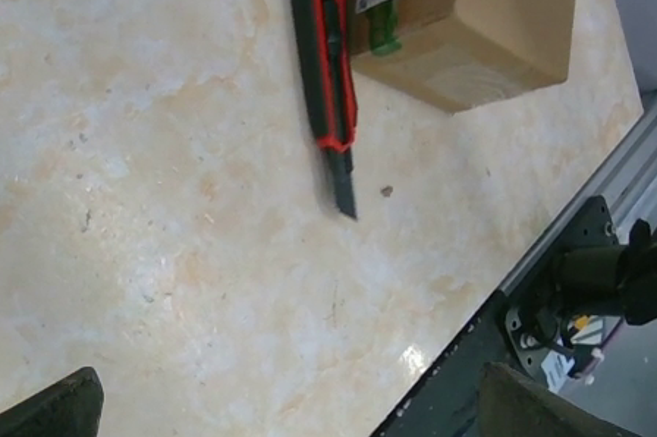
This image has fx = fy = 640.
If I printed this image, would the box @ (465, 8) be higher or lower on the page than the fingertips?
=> Higher
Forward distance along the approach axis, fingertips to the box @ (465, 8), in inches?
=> Around 10.3 inches
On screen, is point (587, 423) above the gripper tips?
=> No
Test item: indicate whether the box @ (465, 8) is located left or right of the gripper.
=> Right
